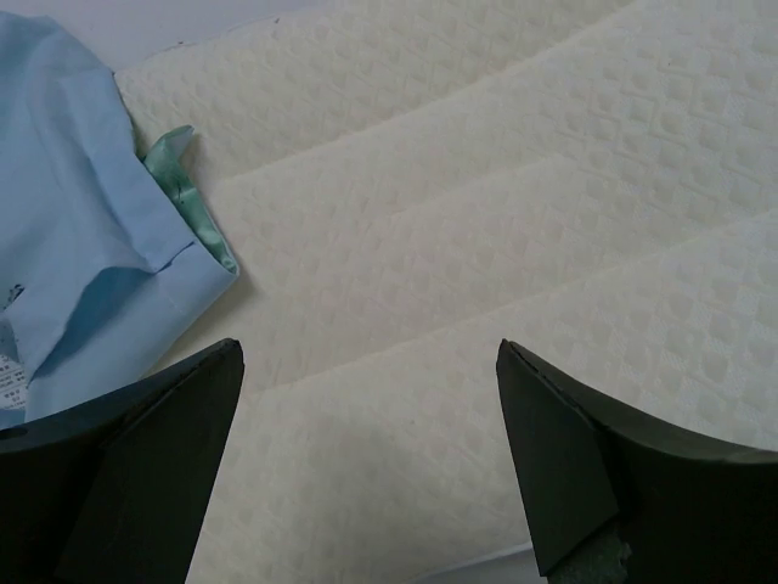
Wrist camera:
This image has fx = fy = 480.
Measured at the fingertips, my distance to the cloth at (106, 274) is 0.141 meters.
